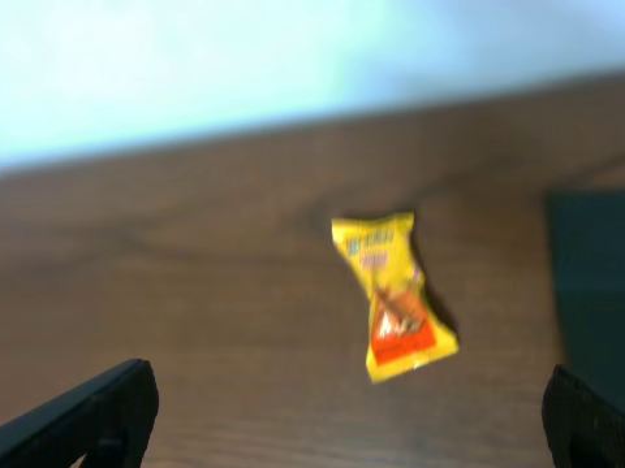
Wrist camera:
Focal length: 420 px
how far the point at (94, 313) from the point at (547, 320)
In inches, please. I get 15.7 inches.
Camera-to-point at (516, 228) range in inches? Around 12.4 inches.
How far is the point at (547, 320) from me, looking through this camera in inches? Approximately 11.4 inches.
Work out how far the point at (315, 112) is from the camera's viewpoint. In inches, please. 16.1 inches from the camera.
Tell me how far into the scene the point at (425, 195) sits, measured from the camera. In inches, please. Roughly 13.7 inches from the viewpoint.
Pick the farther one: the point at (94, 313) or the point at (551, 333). The farther one is the point at (94, 313).
